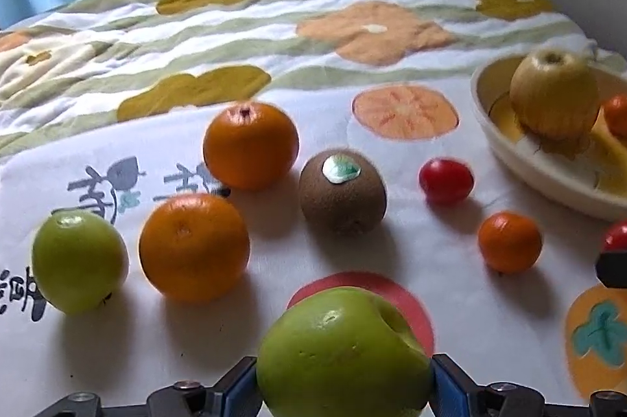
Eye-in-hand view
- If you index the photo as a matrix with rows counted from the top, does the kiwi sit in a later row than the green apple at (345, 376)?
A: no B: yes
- A
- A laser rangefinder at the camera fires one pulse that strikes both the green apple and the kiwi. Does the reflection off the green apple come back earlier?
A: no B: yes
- B
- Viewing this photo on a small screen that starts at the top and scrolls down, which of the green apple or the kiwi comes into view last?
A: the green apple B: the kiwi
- A
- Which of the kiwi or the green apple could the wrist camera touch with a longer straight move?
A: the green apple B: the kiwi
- B
